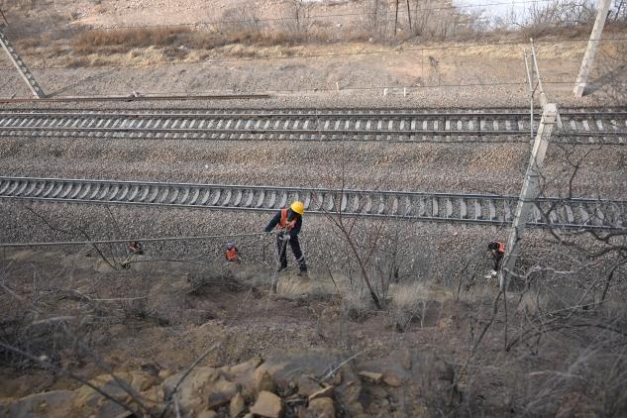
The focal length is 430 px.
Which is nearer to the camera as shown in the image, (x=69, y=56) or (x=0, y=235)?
(x=0, y=235)

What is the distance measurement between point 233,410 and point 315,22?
22.7 meters

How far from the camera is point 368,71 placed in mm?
17359

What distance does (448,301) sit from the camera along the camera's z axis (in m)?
8.41

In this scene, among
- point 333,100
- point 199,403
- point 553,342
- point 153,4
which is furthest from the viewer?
point 153,4

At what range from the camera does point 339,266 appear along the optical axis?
32.8ft

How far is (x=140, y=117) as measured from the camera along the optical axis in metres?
15.3

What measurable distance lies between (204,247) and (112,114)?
797 centimetres

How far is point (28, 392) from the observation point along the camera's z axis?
214 inches

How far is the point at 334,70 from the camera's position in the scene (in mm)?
17781

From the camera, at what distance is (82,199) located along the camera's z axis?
1195cm

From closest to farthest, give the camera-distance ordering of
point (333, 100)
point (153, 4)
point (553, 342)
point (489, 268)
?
point (553, 342), point (489, 268), point (333, 100), point (153, 4)

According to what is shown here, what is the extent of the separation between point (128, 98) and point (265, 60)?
6.11 meters

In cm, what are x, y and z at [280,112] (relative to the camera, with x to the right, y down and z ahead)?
(-113, -334, 1476)

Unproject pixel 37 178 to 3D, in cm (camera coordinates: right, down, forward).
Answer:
(-830, -91, 1281)

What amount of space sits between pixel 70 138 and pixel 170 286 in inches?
347

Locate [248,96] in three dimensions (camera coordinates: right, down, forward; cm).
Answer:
(-246, -423, 1603)

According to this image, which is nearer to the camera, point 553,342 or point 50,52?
point 553,342

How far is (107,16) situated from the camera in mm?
28109

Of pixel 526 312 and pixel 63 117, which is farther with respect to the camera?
pixel 63 117

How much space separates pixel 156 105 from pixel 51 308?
34.9 feet

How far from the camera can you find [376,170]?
11914mm

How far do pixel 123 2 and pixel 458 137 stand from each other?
2776cm
